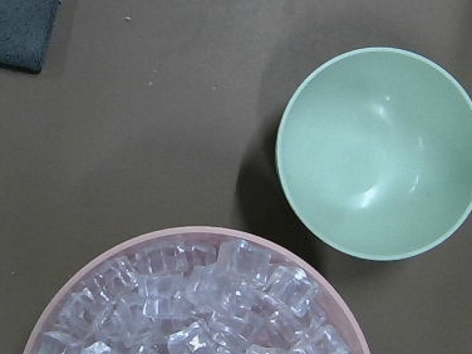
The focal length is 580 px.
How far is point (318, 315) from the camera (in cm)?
32.7
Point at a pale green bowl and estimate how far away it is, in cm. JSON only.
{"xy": [380, 142], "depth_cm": 41.2}
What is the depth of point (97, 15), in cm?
41.8
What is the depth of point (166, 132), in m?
0.416
